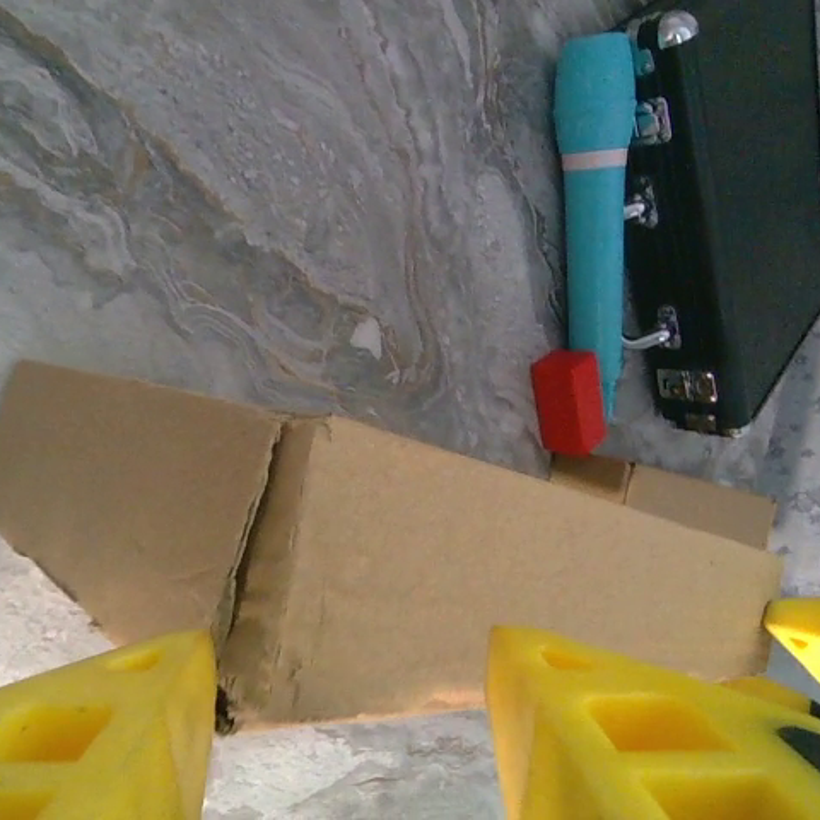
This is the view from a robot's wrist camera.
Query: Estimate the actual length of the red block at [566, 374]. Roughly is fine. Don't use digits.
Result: seven centimetres
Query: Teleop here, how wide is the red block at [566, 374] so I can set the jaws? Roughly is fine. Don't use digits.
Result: four centimetres
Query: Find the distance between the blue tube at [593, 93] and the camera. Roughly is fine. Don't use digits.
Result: thirty-seven centimetres
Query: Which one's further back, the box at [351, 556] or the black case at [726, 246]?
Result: the black case
